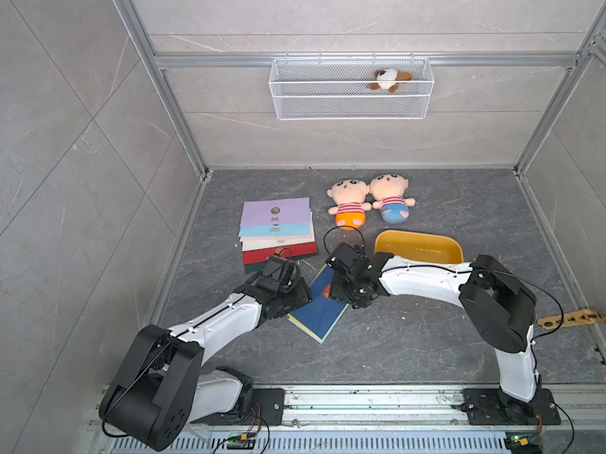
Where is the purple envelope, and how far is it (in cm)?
(283, 210), 110.4 cm
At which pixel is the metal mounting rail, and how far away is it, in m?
(325, 410), 0.759 m
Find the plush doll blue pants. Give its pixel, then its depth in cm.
(389, 190), 106.7 cm
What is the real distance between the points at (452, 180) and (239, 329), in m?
0.889
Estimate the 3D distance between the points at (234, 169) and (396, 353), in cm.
82.9
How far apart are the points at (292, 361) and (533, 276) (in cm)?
70.7
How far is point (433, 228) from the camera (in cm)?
106.6
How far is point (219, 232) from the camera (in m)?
1.058
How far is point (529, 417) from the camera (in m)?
0.652
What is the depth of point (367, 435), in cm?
72.1
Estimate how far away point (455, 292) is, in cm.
52.0
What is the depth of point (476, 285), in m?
0.538
